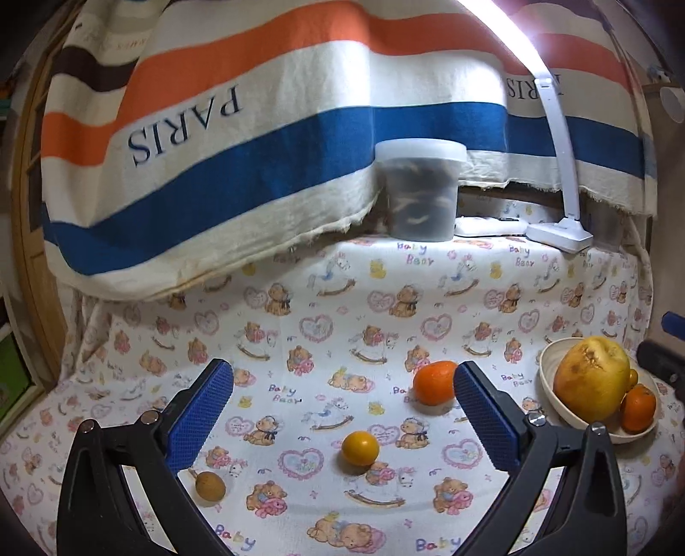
How far away from the viewer does point (433, 69) sit?
Options: 233 mm | 134 mm
233 mm
does point (475, 179) sit further than 400 mm away from the lens
Options: No | Yes
No
Who's farther from the camera here, point (339, 141) or point (402, 252)?
Options: point (402, 252) | point (339, 141)
point (402, 252)
